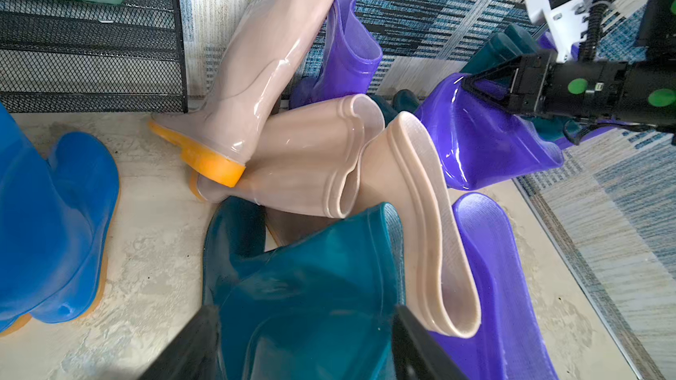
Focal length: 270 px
Operator: Fingertips to the teal boot at (x=309, y=278): how far (inches)? No need to be exact. Reply in plain English.
Robot: Distance from the claw tips to the teal boot at (x=309, y=278) is estimated at 6 inches.
